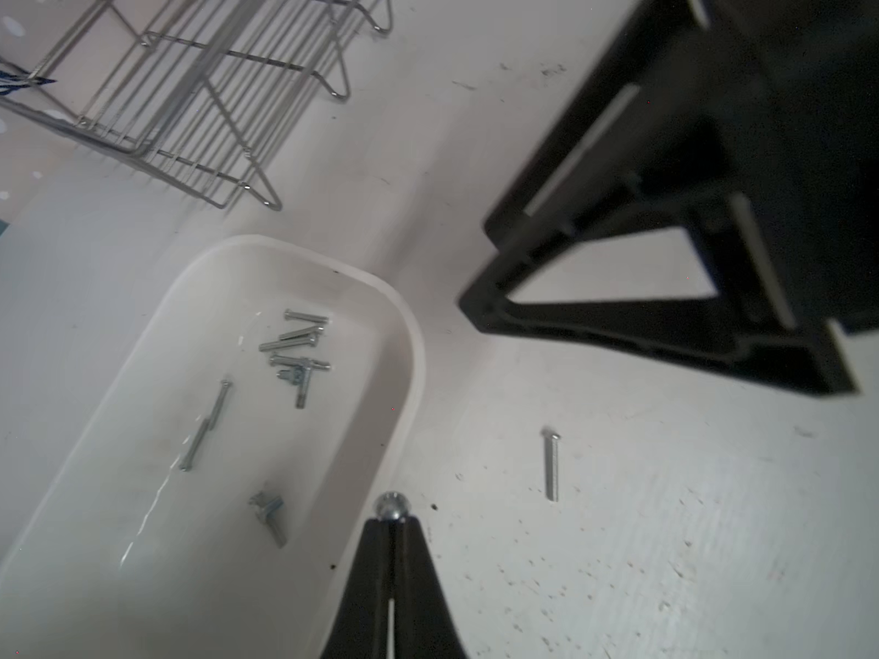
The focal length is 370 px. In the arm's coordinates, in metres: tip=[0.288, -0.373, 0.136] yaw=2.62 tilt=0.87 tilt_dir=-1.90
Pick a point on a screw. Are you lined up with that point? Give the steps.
Screw: at (390, 508)
Spot straight below the gripper: (442, 503)
Offset right in the image ≈ -0.001 m
Offset up in the image ≈ 0.005 m
Image right, in the arm's axes = (cos(yaw), sin(yaw)) = (cos(2.62), sin(2.62)) = (-0.867, 0.498)
Image up, in the arm's axes = (-sin(yaw), cos(yaw)) = (-0.498, -0.867)
Move = offset right × image right + offset up × image up = -0.001 × (-0.867, 0.498) + 0.005 × (-0.498, -0.867) = (-0.002, -0.005) m
New position = tip + move = (0.288, -0.373) + (-0.002, -0.005) = (0.286, -0.378) m
Length of the move = √((-0.002)² + (-0.005)²) = 0.005 m
Lined up (within 0.02 m)? 0.005 < 0.02, so yes
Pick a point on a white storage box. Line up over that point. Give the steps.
White storage box: at (413, 353)
Spot straight below the gripper: (442, 503)
Offset right in the image ≈ -0.003 m
Offset up in the image ≈ 0.063 m
Image right, in the arm's axes = (cos(yaw), sin(yaw)) = (cos(2.62), sin(2.62)) = (-0.867, 0.498)
Image up, in the arm's axes = (-sin(yaw), cos(yaw)) = (-0.498, -0.867)
Move = offset right × image right + offset up × image up = -0.003 × (-0.867, 0.498) + 0.063 × (-0.498, -0.867) = (-0.029, -0.056) m
New position = tip + move = (0.288, -0.373) + (-0.029, -0.056) = (0.259, -0.429) m
Length of the move = √((-0.029)² + (-0.056)²) = 0.063 m
Lined up before moving (within 0.02 m)? 0.063 ≥ 0.02, so no
